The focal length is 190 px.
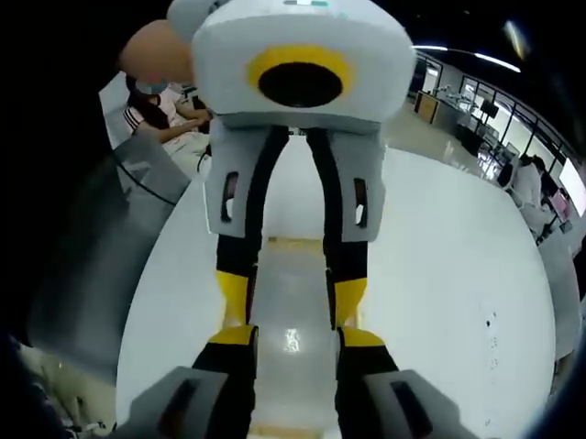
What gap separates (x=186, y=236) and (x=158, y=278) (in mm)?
84

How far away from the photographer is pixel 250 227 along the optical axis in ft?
0.338

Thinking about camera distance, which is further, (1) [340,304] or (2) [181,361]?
(2) [181,361]

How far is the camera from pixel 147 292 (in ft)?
0.696

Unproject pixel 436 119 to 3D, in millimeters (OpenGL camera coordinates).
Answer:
(3341, 2458, -3173)

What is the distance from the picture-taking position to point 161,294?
21.4 centimetres

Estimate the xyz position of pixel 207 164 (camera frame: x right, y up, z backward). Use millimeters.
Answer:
(-206, 137, -424)

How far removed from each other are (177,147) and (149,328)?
36.82 inches

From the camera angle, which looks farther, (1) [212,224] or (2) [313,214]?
(2) [313,214]

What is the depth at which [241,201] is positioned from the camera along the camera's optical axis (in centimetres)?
9.6

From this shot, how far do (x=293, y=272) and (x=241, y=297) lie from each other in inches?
5.56

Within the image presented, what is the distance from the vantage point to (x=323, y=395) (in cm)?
14.2

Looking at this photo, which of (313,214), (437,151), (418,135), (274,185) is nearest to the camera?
(313,214)

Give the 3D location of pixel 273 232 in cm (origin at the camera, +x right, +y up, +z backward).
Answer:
(-2.9, -1.9, -28.9)

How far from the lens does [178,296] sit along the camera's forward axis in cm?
21.5

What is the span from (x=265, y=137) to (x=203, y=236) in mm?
239

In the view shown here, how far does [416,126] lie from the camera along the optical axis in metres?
3.064

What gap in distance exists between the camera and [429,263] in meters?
0.250

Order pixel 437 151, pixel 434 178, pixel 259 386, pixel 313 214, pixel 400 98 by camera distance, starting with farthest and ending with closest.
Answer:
pixel 437 151 → pixel 434 178 → pixel 313 214 → pixel 259 386 → pixel 400 98

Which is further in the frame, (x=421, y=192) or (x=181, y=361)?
(x=421, y=192)

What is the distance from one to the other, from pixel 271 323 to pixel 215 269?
10.7cm

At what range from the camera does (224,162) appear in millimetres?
92

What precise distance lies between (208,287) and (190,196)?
8.00 inches
